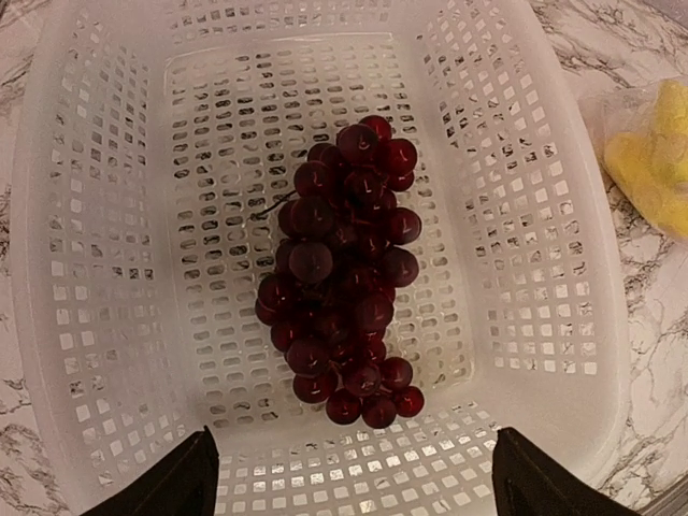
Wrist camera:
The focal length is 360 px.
Q: Is it true that the part of the white basket near (175, 112) is anywhere but the right half of the image?
A: Yes.
Q: Which side edge of the image, left or right, would the white basket near (175, 112) reach if pushed sideways along the longest route out?
A: Right.
